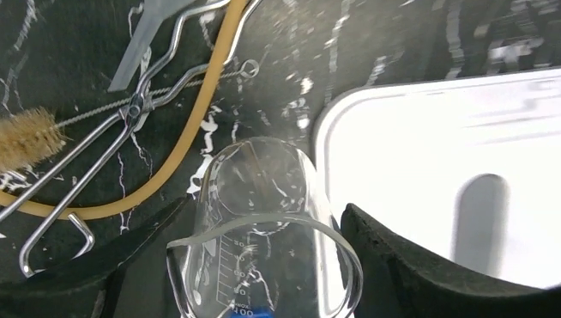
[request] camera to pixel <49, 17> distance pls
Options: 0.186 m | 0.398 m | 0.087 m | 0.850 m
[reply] 0.186 m
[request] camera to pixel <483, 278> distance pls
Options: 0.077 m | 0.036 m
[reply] 0.077 m
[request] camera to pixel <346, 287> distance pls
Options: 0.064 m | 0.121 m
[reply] 0.121 m
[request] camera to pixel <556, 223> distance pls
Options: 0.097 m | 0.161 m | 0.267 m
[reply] 0.267 m
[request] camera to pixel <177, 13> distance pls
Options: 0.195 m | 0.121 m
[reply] 0.195 m
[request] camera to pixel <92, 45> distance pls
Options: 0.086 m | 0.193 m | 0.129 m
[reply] 0.193 m
